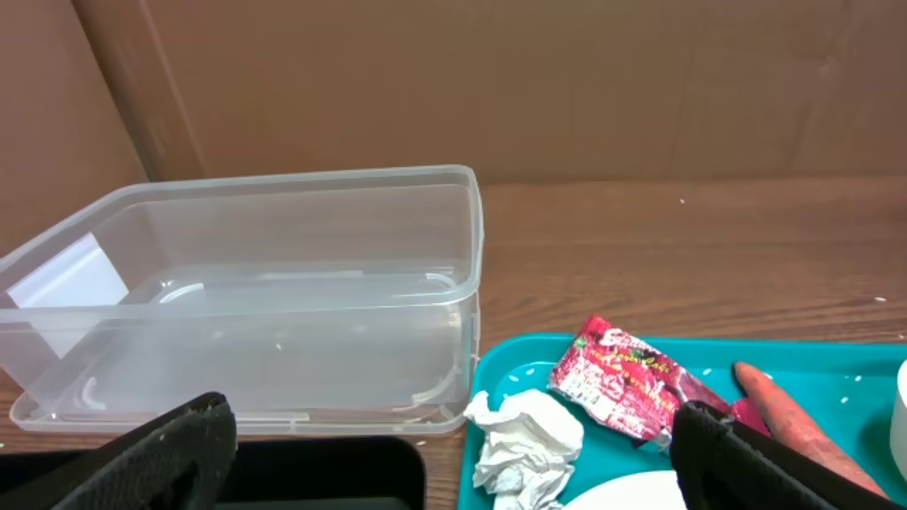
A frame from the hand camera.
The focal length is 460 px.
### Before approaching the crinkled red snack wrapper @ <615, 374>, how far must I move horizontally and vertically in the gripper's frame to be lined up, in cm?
Right by 10.3 cm and down by 12.4 cm

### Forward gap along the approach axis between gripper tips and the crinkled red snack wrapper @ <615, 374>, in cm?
15.8 cm

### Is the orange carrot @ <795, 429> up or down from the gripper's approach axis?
Down

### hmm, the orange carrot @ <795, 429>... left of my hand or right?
Right

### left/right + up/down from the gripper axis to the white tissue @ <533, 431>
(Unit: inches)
Right by 1.7 in and down by 4.7 in

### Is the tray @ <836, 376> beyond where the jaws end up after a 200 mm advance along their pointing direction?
Nope

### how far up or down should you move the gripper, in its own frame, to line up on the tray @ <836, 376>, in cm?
Down by 13.2 cm

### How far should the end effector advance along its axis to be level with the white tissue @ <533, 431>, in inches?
4.3 in

